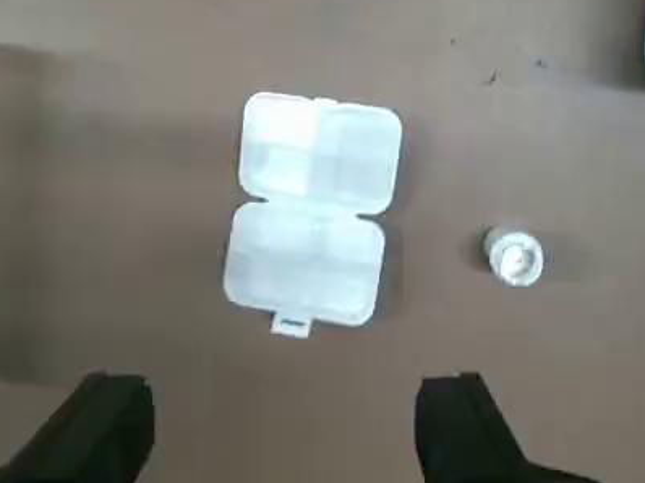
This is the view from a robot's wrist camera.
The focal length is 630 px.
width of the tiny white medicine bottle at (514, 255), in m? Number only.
0.038
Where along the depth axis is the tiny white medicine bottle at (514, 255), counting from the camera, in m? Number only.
0.404
